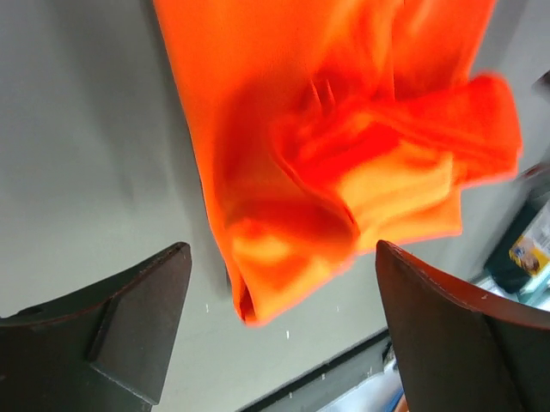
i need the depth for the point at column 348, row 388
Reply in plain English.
The camera is separated from the point at column 348, row 388 by 54.7 cm.
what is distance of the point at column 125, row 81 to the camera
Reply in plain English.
The photo places the point at column 125, row 81 at a depth of 12.9 cm.
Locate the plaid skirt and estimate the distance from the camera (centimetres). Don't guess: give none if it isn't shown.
none
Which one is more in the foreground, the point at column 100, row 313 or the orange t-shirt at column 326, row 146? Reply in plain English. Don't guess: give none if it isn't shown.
In this photo, of the point at column 100, row 313 and the orange t-shirt at column 326, row 146, the one closer to the camera is the point at column 100, row 313.
